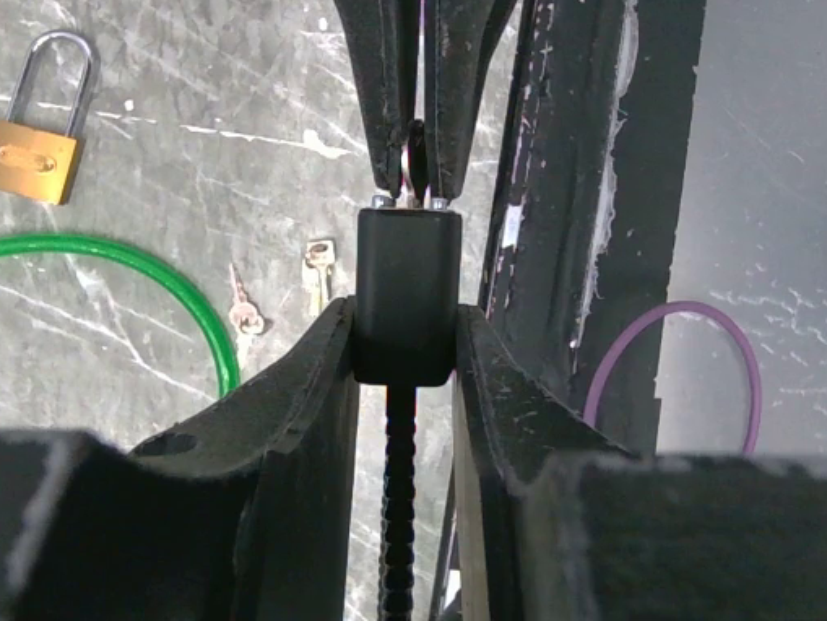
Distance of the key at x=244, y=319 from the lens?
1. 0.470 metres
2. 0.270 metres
1
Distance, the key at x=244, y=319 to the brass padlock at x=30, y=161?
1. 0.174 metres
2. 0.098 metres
1
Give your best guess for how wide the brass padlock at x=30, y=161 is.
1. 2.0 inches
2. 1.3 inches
1
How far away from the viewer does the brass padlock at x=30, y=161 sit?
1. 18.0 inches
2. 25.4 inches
1
